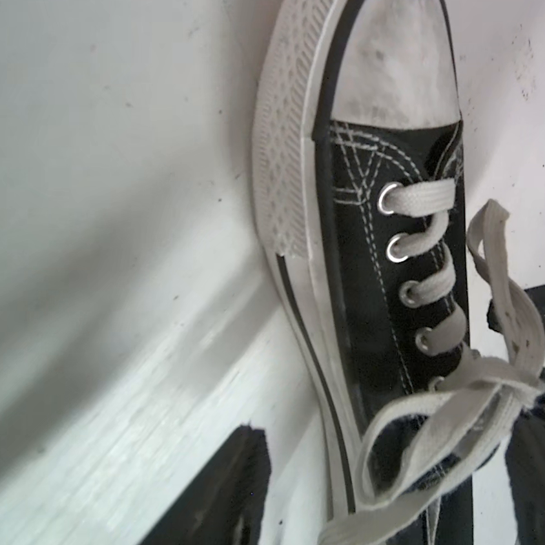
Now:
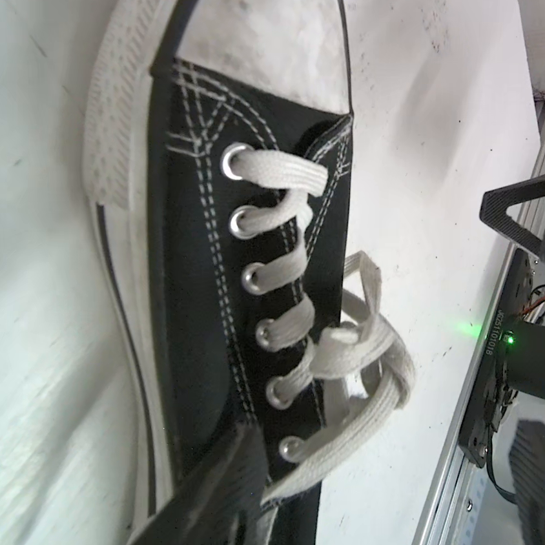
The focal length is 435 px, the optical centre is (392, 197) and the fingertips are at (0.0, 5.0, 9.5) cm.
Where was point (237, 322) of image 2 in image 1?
[398, 332]
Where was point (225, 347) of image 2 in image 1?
[392, 355]
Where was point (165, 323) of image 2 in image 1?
[349, 346]
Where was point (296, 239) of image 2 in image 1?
[444, 257]
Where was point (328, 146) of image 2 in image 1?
[452, 158]
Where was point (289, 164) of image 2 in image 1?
[432, 191]
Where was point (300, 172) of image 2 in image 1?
[440, 195]
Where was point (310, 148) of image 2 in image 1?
[439, 164]
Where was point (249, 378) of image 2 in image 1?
[412, 378]
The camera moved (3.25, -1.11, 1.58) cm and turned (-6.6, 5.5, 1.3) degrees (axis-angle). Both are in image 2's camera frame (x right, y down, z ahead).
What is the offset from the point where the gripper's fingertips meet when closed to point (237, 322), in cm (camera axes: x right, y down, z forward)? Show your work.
Match in image 1: (398, 332)
Lens distortion: small
Without the rotation = (398, 332) rotated by (6.6, -5.5, -1.3) degrees = (359, 279)
Shift in x = 359 - 237 = 122 px
Pixels from centre = 359 - 392 = -33 px
Depth = (focal length · move right - pixels from centre · move ahead) / shift = (435 · 3.25 - (-33) · 1.58) / 122 = (1413.75 - (-52.14)) / 122 = 1465.89 / 122 = 12.0 cm
Right of the camera ≈ -4.3 cm
Down from the camera ≈ 3.2 cm
Offset = (right, down, depth) - fingertips = (-4.3, 3.2, 12.0) - (0.0, 5.0, 9.5) = (-4.3, -1.8, 2.5) cm
Between the fingers? no
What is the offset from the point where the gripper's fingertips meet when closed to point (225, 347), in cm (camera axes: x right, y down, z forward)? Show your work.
Match in image 1: (392, 355)
Lens distortion: small
Without the rotation = (392, 355) rotated by (6.6, -5.5, -1.3) degrees = (354, 301)
Shift in x = 354 - 225 = 129 px
Pixels from centre = 354 - 392 = -38 px
Depth = (focal length · move right - pixels from centre · move ahead) / shift = (435 · 3.25 - (-38) · 1.58) / 129 = (1413.75 - (-60.04)) / 129 = 1473.79 / 129 = 11.4 cm
Right of the camera ≈ -4.4 cm
Down from the camera ≈ 3.7 cm
Offset = (right, down, depth) - fingertips = (-4.4, 3.7, 11.4) - (0.0, 5.0, 9.5) = (-4.4, -1.3, 1.9) cm
Between the fingers? no
